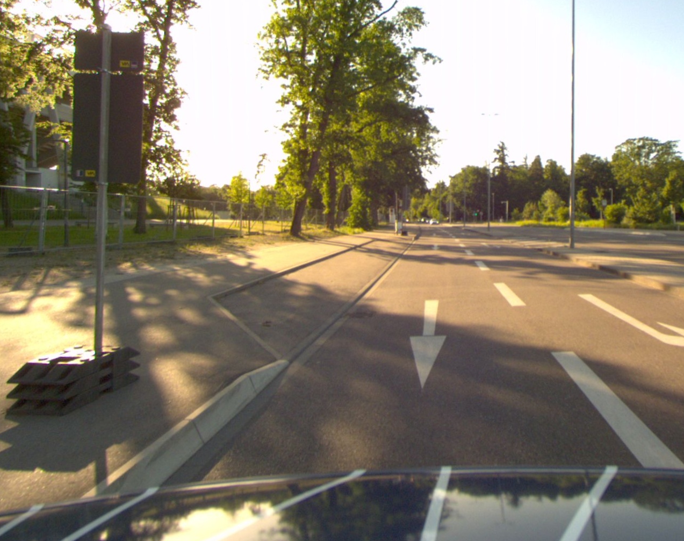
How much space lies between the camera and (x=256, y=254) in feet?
64.2

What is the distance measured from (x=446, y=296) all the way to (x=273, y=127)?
24.0 metres

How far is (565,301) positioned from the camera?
8600 mm

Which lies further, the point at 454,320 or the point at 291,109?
the point at 291,109

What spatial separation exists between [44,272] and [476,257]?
1345 cm

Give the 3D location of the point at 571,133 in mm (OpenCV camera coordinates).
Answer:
(9893, -5830, 19030)

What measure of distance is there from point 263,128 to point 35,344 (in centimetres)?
2432

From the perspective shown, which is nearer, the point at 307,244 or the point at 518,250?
the point at 518,250

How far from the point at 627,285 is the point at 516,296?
9.29ft

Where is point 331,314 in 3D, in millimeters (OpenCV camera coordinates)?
(-77, 769, 9256)

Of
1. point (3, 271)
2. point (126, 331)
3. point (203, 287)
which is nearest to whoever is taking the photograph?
point (126, 331)

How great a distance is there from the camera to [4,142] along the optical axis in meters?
29.5

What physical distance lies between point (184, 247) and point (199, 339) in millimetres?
15901

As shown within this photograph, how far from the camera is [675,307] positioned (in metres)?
7.49

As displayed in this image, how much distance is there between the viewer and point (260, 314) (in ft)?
30.4

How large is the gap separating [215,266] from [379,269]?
194 inches

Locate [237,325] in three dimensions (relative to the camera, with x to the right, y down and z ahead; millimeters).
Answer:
(-1506, 826, 8325)

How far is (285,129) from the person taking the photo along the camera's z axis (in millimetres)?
32642

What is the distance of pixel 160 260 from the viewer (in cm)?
1662

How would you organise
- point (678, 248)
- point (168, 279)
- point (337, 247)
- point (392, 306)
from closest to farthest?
point (392, 306)
point (168, 279)
point (678, 248)
point (337, 247)

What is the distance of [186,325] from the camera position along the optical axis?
7.99 metres

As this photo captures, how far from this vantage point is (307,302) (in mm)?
10332

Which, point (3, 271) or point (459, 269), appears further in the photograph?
point (459, 269)
